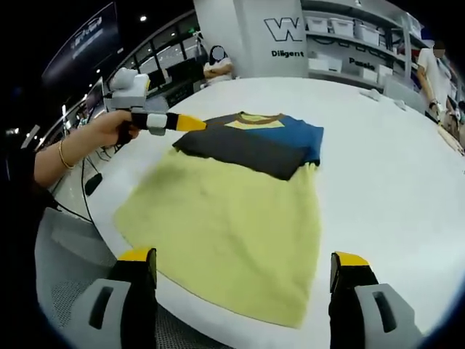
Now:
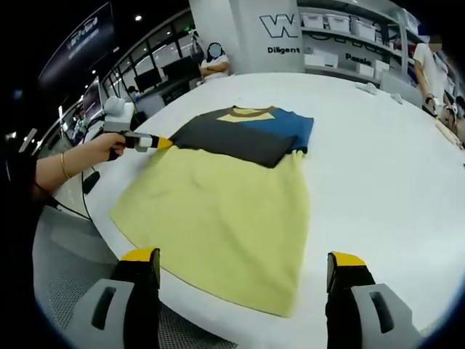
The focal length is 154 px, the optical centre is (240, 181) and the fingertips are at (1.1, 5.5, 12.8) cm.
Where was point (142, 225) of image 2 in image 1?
[146, 231]
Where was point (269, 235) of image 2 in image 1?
[280, 248]
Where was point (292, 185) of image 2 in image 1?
[304, 197]
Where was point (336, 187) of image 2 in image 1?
[347, 200]
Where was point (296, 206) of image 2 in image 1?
[308, 219]
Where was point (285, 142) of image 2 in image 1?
[298, 154]
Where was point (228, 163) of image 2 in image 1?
[240, 173]
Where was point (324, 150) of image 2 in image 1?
[334, 160]
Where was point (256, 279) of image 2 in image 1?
[265, 290]
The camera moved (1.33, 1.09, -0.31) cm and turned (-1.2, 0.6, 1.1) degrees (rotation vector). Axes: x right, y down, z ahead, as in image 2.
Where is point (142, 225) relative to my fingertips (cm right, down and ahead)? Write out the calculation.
Same point in image 1: (146, 231)
Lens distortion: too large to triangulate
Estimated depth ≈ 21.0 cm
Right of the camera ≈ -16.2 cm
Down from the camera ≈ 7.2 cm
Offset = (right, down, depth) − fingertips = (-16.2, 7.2, 21.0) − (1.1, 5.5, 12.8) = (-17.3, 1.7, 8.2) cm
Between the fingers? no
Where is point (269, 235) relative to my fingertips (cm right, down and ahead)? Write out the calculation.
Same point in image 1: (280, 248)
Lens distortion: too large to triangulate
Estimated depth ≈ 16.8 cm
Right of the camera ≈ 3.3 cm
Down from the camera ≈ 6.3 cm
Offset = (right, down, depth) − fingertips = (3.3, 6.3, 16.8) − (1.1, 5.5, 12.8) = (2.2, 0.8, 4.0) cm
Between the fingers? no
